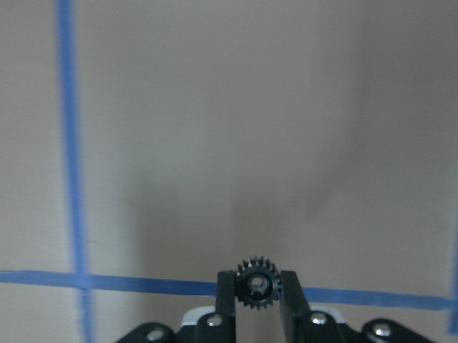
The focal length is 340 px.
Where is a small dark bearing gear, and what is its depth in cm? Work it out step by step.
Position in the image: (258, 282)
Endpoints: (257, 259), (257, 308)
Size in the image = 308 − 259 = 49 px
Actual size ≈ 2.3 cm
Distance = focal length × actual size ÷ size in the image = 340 × 2.3 ÷ 49 = 16.0 cm
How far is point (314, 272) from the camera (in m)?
0.214
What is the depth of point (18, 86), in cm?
20.1
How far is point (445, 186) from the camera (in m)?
0.204
